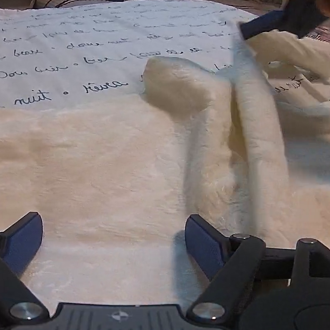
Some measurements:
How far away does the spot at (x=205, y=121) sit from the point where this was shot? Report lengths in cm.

19.1 centimetres

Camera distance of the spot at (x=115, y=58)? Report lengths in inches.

12.8 inches

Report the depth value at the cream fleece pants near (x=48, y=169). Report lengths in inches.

6.5 inches

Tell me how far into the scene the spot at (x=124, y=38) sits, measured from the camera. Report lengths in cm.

39.5 centimetres

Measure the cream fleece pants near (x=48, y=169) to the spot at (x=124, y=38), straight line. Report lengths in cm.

28.8 centimetres

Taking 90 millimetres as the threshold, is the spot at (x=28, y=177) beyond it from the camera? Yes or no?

yes

